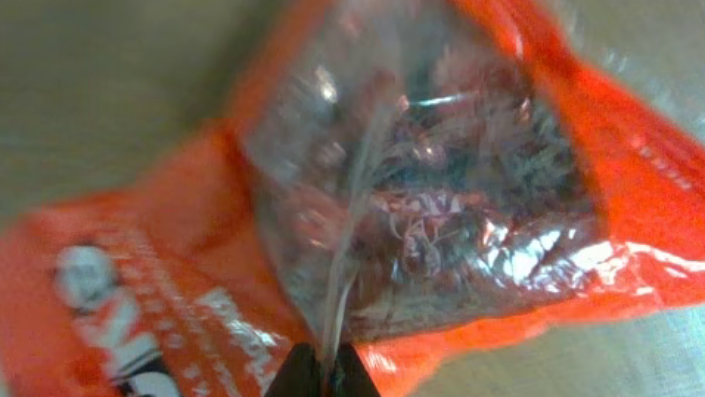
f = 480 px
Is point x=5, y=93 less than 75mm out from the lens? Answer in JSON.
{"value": false}
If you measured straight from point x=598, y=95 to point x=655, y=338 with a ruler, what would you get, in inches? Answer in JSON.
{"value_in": 2.7}
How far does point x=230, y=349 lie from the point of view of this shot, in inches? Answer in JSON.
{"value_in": 5.2}
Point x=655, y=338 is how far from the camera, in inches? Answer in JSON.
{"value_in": 5.2}
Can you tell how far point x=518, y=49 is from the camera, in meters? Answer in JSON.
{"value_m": 0.122}
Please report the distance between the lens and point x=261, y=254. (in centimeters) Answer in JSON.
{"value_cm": 13.9}
